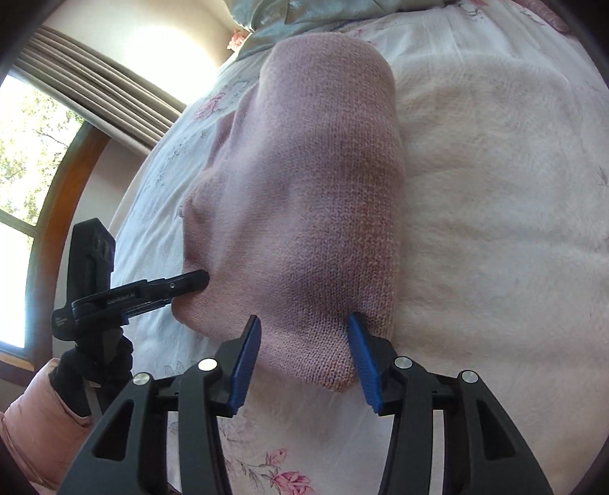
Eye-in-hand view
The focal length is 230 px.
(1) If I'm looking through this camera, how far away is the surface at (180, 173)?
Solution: 35.2 cm
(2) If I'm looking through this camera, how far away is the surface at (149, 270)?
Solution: 31.1 cm
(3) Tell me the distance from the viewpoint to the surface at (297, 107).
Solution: 12.7 cm
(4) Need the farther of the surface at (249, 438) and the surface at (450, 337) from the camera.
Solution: the surface at (249, 438)
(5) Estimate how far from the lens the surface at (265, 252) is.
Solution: 14.8 cm
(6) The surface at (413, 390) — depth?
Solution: 6.1 cm
